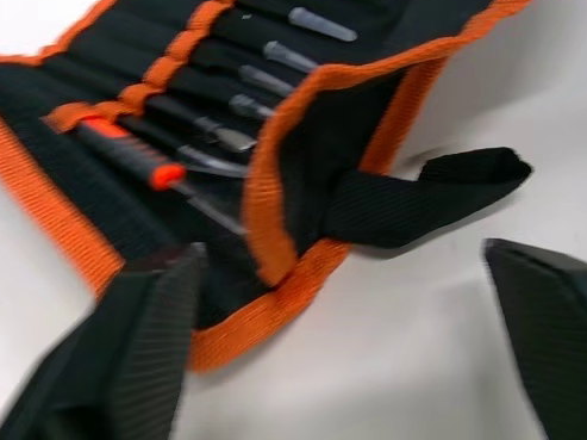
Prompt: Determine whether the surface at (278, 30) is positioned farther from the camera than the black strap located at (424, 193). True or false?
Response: true

